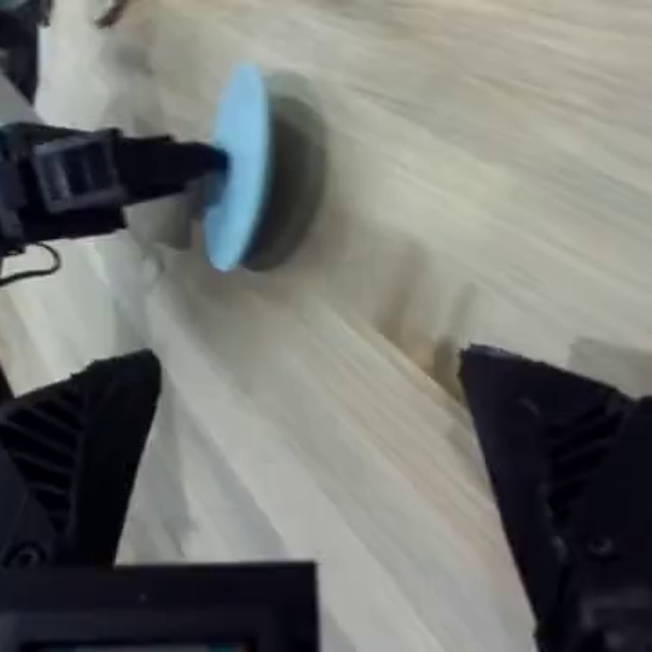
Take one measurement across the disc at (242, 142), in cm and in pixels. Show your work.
True size ≈ 11.0 cm
Opposite edges: (229, 271), (251, 64)
Apparent size = √((251 - 229)² + (271 - 64)²) = 208 px
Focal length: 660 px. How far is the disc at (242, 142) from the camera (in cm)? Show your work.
Depth = focal length × true size / apparent size = 660 × 11.0 / 208 = 34.9 cm
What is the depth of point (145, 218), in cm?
49.9
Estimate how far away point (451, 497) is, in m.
0.278
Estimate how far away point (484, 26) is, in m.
0.272
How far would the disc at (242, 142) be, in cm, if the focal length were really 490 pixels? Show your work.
Depth = focal length × true size / apparent size = 490 × 11.0 / 208 = 25.9 cm
